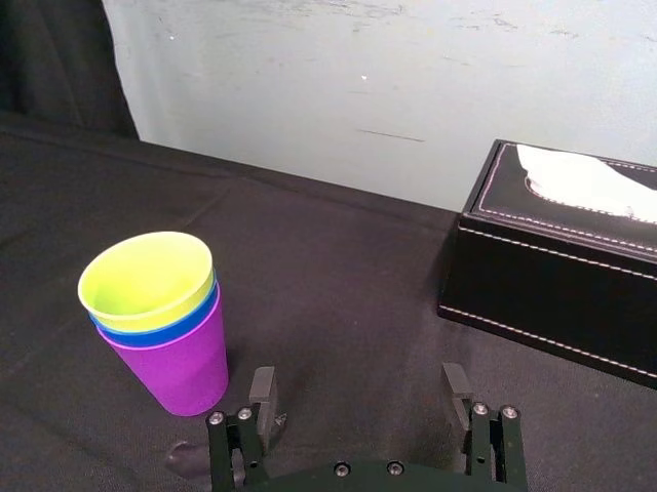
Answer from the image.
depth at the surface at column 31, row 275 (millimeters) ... 353
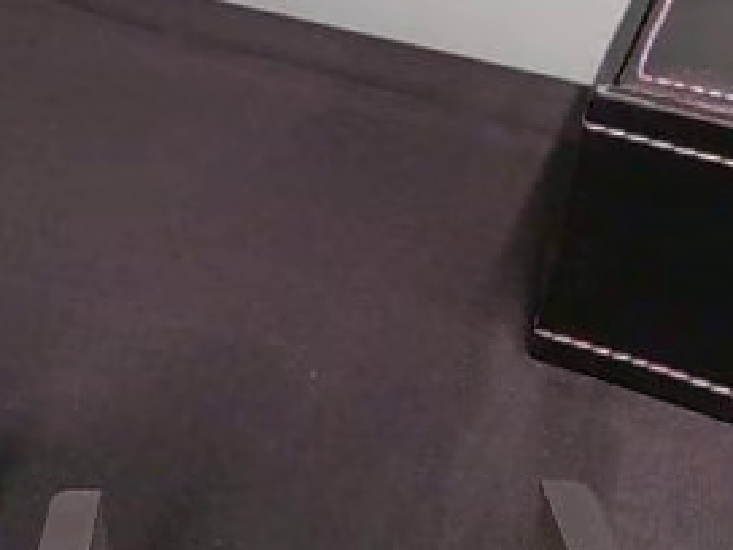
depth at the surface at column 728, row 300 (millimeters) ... 283
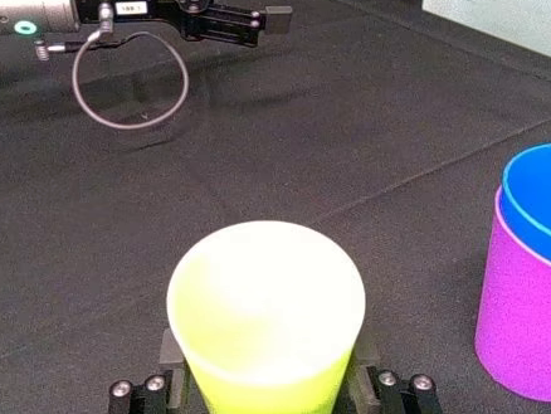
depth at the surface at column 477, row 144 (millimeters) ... 364
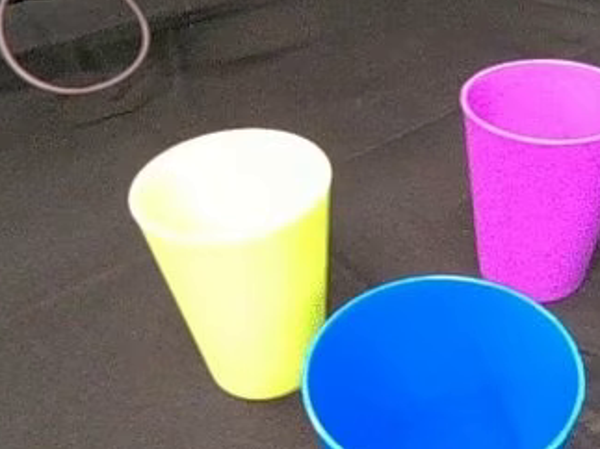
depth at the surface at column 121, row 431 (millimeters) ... 264
